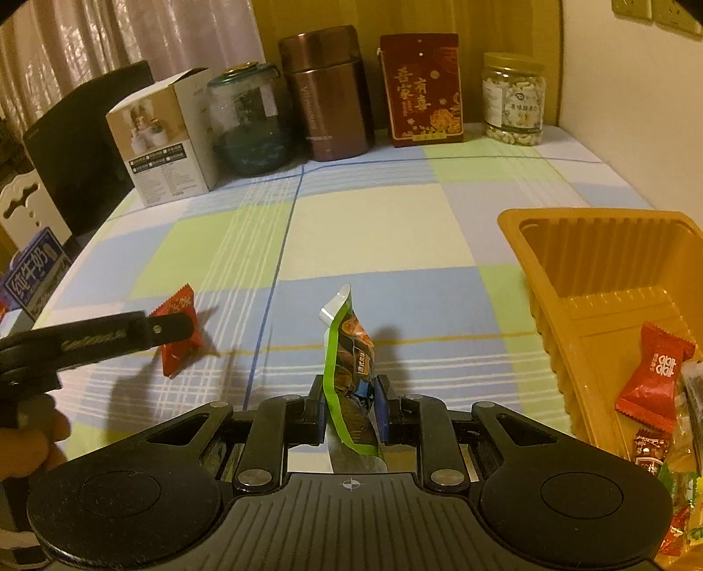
Find the difference in distance from the camera, the orange tray at (615, 263) versus the green-edged snack packet at (349, 351). [meters] 0.051 m
If I drew a straight line from the surface at (358, 118) to the green-edged snack packet at (349, 351), how long would it be? [meters] 0.381 m
Give me the direct distance from the surface at (358, 410) to the orange tray at (615, 263). [meters] 0.227 m
